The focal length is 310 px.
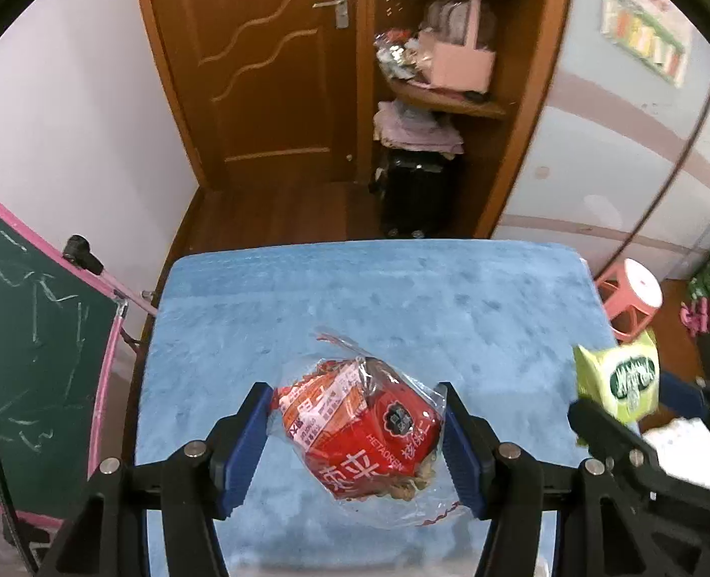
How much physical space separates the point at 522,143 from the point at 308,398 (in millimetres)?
859

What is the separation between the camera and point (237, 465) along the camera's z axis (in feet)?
0.226

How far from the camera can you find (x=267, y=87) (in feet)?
3.590

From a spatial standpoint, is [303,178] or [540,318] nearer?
[540,318]

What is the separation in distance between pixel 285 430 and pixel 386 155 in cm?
115.5

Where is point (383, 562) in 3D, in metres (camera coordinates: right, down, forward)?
(0.030, 0.261, 0.209)

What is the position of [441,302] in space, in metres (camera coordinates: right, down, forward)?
(0.108, 0.017, 0.374)

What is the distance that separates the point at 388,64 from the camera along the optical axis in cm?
83.9

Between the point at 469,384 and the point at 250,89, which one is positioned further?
the point at 250,89

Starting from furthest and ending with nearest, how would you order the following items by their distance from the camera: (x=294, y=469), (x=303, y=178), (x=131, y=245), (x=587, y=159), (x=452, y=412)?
(x=303, y=178) → (x=131, y=245) → (x=587, y=159) → (x=294, y=469) → (x=452, y=412)

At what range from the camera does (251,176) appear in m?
1.477

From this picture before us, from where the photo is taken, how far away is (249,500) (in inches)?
9.59

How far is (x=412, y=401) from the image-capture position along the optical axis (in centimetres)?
9.1

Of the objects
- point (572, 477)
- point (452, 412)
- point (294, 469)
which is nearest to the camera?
point (572, 477)

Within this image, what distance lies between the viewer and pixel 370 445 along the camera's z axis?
7.9cm

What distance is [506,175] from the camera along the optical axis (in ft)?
2.535

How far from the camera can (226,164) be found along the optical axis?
1.400 meters

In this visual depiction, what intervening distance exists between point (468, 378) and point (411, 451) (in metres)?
0.268

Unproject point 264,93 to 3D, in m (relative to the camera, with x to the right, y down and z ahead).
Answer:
(-0.384, -0.855, 1.116)

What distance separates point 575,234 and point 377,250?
1.025m

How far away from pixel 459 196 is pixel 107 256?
49.80 inches

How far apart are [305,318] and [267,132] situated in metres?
1.254

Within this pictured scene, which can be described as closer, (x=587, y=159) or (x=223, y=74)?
(x=587, y=159)
